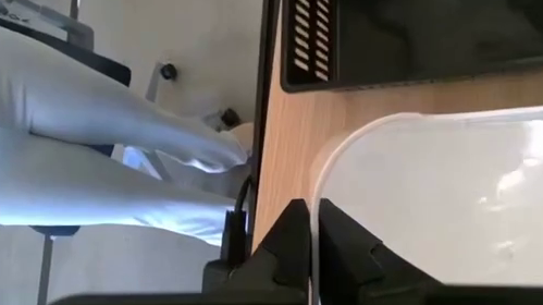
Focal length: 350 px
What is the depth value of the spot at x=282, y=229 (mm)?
80mm.

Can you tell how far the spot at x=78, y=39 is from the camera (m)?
0.98m.

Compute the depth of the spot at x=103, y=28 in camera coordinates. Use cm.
170cm.

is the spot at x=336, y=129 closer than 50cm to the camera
Yes.

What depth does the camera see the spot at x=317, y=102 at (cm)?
25cm.

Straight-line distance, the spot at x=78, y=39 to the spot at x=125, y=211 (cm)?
55cm.

